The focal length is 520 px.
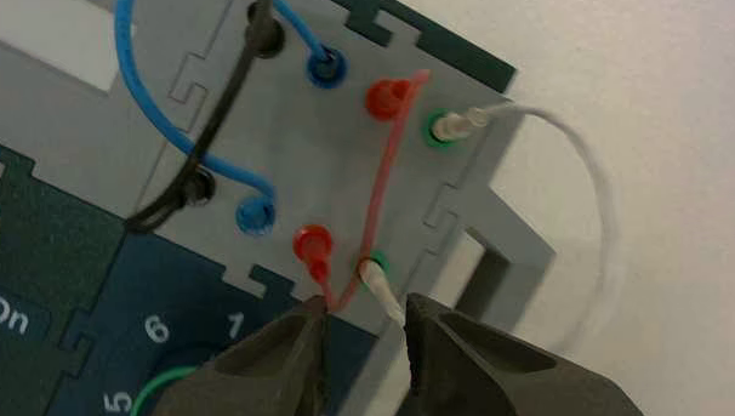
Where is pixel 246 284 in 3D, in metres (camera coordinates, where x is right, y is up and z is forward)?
(-0.044, -0.028, 0.184)

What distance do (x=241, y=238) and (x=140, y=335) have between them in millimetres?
52

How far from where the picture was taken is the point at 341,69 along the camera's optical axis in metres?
0.177

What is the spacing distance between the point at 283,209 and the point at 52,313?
0.091 metres

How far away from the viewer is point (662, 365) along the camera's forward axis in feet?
1.014

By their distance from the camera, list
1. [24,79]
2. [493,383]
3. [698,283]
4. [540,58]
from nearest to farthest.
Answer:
[493,383]
[24,79]
[540,58]
[698,283]

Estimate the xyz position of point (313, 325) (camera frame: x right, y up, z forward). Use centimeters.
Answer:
(-1.2, -2.6, 11.3)

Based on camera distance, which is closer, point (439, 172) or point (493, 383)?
point (493, 383)

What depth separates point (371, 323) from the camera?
0.192m

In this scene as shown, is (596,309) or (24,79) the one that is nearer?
(24,79)

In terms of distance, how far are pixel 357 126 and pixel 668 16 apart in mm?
205

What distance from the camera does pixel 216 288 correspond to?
182 millimetres

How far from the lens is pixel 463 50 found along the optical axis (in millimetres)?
184

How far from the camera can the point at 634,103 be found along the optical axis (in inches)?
11.36

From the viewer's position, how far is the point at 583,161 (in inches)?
11.43

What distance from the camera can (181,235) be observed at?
7.02 inches

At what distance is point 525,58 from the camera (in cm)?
27.7

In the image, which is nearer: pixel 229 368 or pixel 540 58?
pixel 229 368

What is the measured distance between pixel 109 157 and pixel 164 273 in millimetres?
45

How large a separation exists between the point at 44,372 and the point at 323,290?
107 mm

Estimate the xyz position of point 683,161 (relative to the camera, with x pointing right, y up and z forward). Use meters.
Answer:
(0.174, 0.025, 0.297)

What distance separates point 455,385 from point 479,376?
0.047ft

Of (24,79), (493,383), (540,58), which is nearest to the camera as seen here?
(493,383)
